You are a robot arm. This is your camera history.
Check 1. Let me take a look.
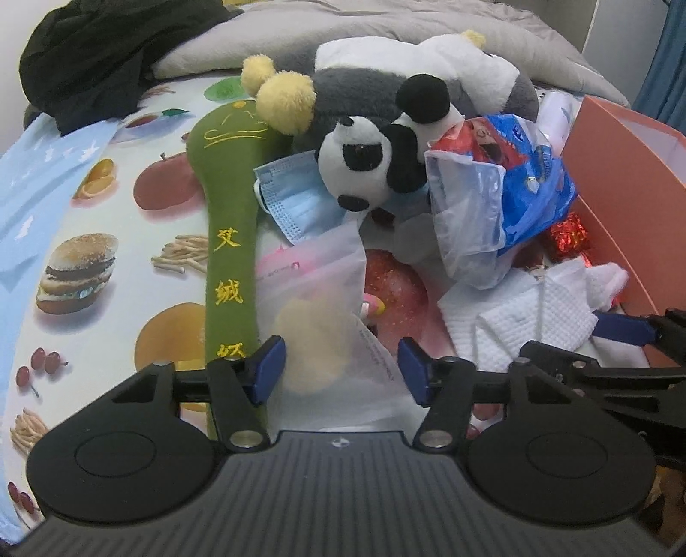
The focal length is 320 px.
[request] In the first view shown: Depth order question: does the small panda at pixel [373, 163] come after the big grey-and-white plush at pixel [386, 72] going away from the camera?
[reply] nope
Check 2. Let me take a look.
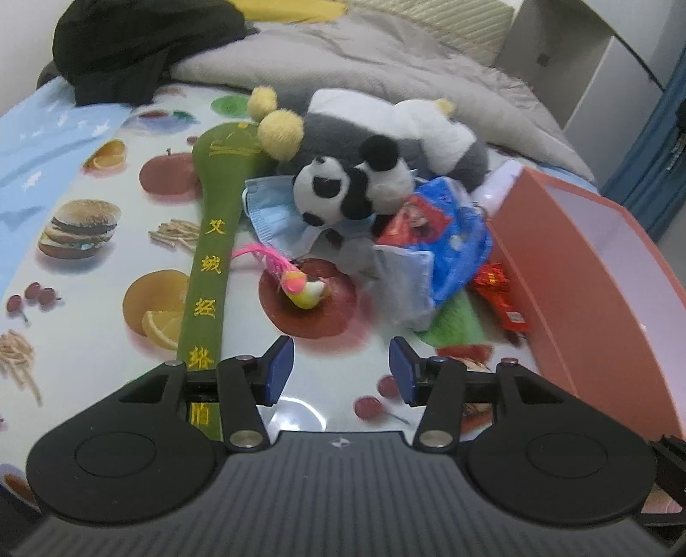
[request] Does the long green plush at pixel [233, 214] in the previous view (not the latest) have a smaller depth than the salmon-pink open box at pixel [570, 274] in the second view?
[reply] yep
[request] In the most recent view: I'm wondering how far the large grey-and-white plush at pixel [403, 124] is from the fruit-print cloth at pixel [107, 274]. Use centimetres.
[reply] ~34.6 centimetres
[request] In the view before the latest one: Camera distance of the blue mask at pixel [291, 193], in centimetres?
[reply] ~23.6 centimetres
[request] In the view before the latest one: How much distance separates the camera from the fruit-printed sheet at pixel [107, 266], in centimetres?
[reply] ~21.6 centimetres
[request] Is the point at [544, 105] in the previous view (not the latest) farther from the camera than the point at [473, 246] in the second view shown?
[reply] yep
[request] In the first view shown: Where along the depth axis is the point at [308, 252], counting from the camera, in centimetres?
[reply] ~18.6 centimetres
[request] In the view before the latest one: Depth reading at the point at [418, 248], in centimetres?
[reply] ~21.1 centimetres
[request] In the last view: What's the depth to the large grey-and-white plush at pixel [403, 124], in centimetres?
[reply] ~34.2 centimetres
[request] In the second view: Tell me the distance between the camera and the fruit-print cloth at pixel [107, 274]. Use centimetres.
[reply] ~22.7 centimetres
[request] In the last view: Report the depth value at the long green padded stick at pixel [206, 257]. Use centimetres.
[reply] ~23.2 centimetres
